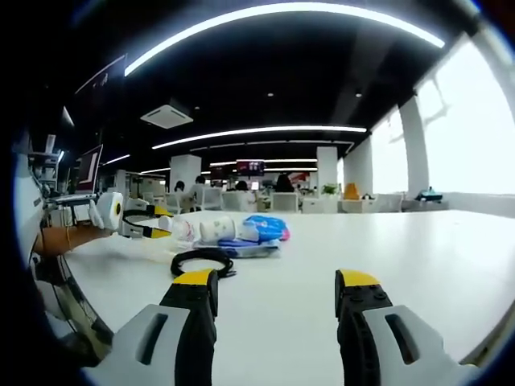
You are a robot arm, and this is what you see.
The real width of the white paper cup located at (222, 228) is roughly 54 millimeters.
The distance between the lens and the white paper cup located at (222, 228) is 440 millimeters.
